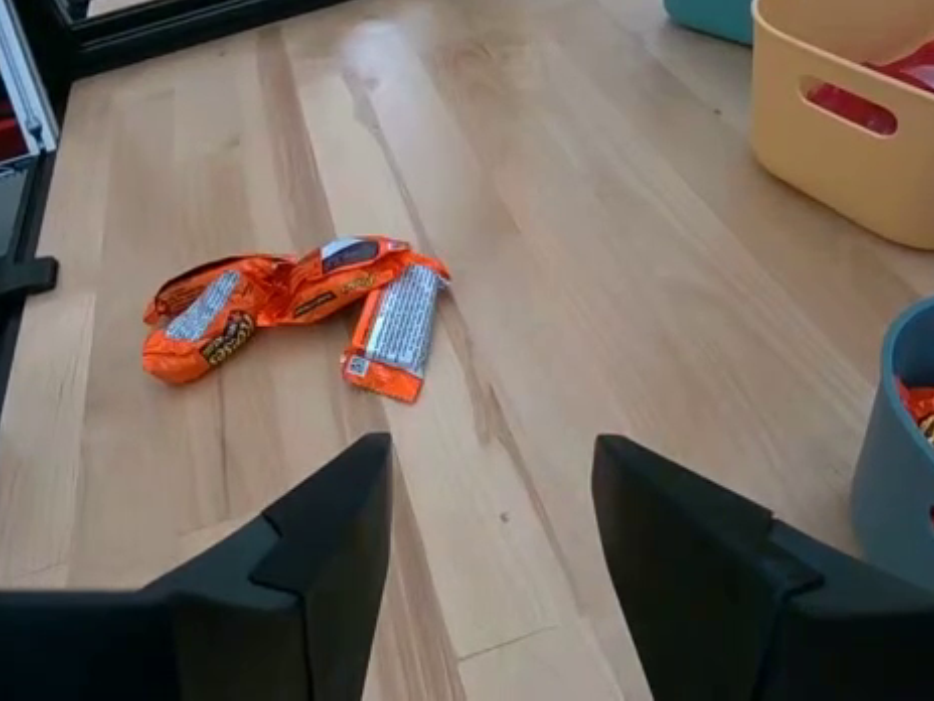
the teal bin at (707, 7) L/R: Right
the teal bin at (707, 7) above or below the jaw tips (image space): Above
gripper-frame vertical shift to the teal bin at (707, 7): 0.11 m up
